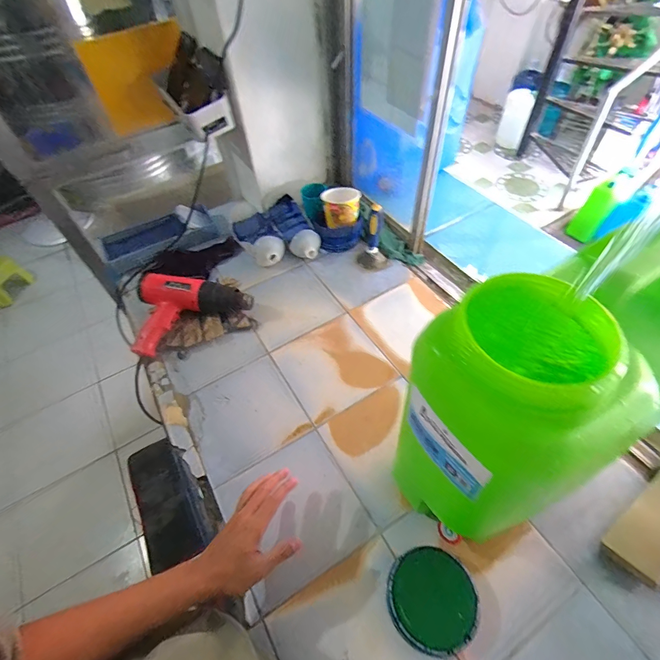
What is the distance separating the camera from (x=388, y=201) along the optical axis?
96.1 cm

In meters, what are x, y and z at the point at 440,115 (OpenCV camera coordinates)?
(0.202, -0.391, 0.681)

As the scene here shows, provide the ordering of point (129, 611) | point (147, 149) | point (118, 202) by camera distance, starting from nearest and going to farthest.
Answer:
point (129, 611), point (147, 149), point (118, 202)

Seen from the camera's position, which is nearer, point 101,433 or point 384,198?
point 384,198

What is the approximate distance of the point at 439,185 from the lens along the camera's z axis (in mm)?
1057

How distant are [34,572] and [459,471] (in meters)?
1.631

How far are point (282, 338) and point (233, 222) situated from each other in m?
0.424

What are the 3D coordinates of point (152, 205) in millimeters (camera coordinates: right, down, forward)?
(-580, -409, 1222)

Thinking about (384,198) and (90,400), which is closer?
(384,198)

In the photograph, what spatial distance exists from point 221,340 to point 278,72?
23.05 inches

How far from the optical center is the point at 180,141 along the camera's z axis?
1.138 metres

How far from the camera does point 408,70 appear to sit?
0.734 m

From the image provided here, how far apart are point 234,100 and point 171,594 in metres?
0.900

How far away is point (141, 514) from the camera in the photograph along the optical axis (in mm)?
1424

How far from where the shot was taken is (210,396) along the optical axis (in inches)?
29.38

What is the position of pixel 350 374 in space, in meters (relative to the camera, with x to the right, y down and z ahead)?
(0.042, 0.088, 0.743)

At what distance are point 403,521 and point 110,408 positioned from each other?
5.550 feet

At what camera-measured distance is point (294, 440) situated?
2.221ft

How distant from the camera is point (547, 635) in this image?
489 millimetres

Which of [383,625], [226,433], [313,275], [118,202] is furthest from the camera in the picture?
[118,202]

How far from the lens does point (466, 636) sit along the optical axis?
1.555ft

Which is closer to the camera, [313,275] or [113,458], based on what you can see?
[313,275]

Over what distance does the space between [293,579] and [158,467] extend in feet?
3.975
